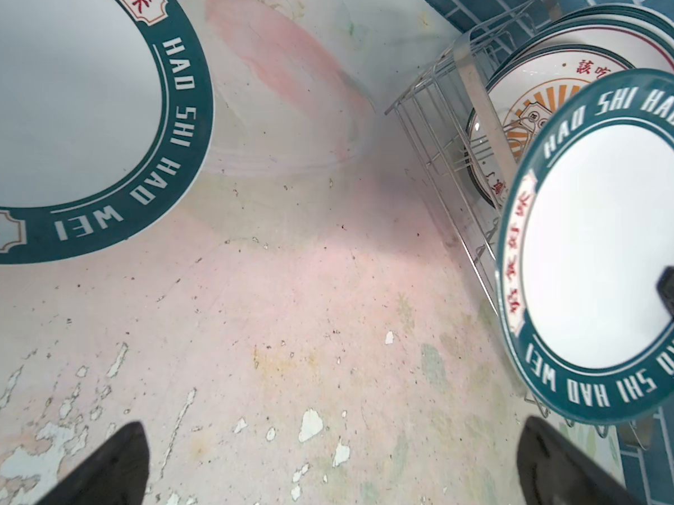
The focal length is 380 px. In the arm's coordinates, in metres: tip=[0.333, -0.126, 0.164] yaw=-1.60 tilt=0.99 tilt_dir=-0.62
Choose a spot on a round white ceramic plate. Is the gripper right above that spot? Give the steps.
Round white ceramic plate: at (624, 203)
Spot straight below the gripper: (144, 389)
Gap right in the picture ≈ 0.192 m
Gap up in the picture ≈ 0.090 m
Picture right, in the arm's axes = (cos(yaw), sin(yaw)) = (cos(-1.60), sin(-1.60)) = (-0.029, -1.000)
Picture up, in the arm's axes = (-sin(yaw), cos(yaw)) = (1.000, -0.029)
Move = gap right × picture right + gap up × picture up = 0.192 × (-0.029, -1.000) + 0.090 × (1.000, -0.029) = (0.084, -0.195) m
New position = tip + move = (0.333, -0.126) + (0.084, -0.195) = (0.417, -0.321) m
Distance to move = √(0.084² + (-0.195)²) = 0.212 m
Lined up (within 0.02 m)? 0.212 ≥ 0.02, so no
